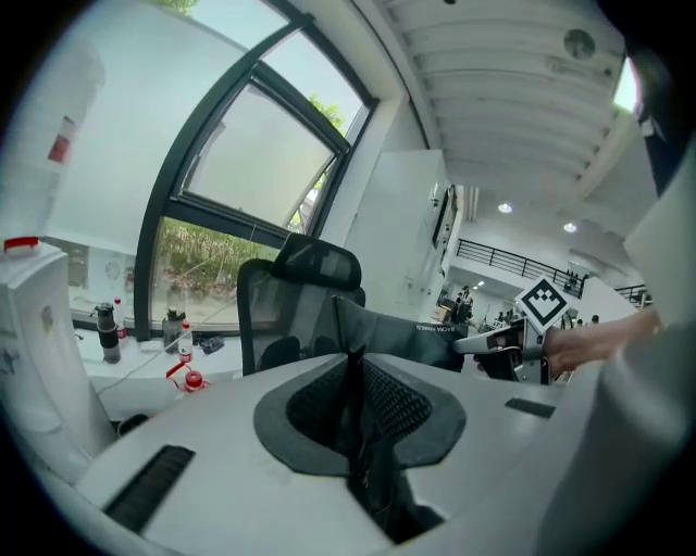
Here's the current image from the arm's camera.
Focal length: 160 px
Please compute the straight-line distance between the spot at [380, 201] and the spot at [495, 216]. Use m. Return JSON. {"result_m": 7.24}
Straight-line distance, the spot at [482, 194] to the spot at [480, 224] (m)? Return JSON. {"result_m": 1.18}
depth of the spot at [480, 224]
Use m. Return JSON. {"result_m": 5.37}
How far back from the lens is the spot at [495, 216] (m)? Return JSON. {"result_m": 5.01}
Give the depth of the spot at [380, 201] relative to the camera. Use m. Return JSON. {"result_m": 0.86}
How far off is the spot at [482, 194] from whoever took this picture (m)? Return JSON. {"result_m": 4.73}
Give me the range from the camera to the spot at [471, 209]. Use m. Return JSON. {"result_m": 5.14}
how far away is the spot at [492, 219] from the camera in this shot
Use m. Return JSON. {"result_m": 5.09}
